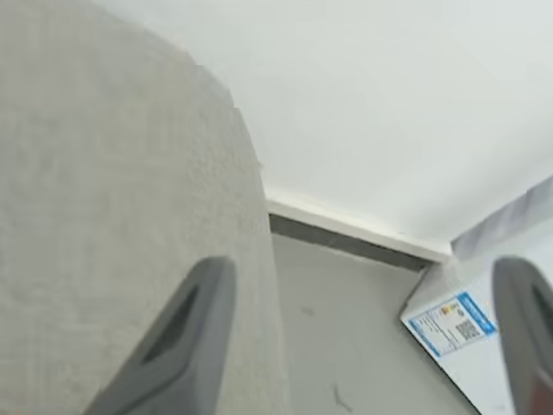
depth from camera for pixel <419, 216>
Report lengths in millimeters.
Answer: Depth: 865 millimeters.
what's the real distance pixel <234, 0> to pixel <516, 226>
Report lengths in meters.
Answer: Looks like 0.453 meters.
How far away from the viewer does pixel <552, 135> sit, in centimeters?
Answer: About 74.9 centimeters.
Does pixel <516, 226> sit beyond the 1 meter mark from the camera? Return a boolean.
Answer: False
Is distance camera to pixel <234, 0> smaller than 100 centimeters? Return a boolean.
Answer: True
